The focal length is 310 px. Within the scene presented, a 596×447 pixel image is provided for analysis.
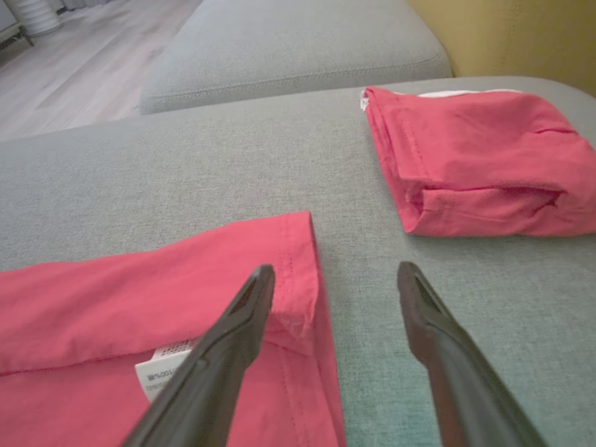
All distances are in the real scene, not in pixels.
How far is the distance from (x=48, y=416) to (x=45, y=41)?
329.8cm

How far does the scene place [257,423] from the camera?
13.1 centimetres

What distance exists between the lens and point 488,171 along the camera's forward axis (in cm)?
16.4

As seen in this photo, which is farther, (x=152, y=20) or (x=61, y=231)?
(x=152, y=20)

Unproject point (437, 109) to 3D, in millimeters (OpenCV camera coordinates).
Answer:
(97, -79, 208)

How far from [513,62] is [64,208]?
1.875 feet

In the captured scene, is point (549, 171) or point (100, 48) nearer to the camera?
point (549, 171)

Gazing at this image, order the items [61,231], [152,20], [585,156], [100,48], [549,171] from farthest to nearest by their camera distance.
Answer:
[152,20], [100,48], [61,231], [585,156], [549,171]

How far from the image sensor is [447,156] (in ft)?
0.578

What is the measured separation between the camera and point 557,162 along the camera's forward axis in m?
0.158

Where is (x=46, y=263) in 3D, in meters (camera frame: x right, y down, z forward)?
(-0.163, 0.026, 0.210)

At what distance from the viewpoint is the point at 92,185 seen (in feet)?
0.923

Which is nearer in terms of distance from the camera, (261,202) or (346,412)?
(346,412)

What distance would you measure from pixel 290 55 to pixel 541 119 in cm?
40.5

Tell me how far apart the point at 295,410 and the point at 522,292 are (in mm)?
138

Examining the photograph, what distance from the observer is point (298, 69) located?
50.4 cm

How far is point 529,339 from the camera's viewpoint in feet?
0.462

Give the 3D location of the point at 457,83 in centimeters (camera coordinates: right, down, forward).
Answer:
(19.6, -17.3, 36.8)

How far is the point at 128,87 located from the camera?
1.526 metres

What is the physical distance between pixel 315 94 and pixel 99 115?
131.8cm

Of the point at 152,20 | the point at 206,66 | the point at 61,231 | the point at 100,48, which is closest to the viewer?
the point at 61,231

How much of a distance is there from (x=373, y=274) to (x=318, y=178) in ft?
0.312

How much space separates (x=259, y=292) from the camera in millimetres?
93
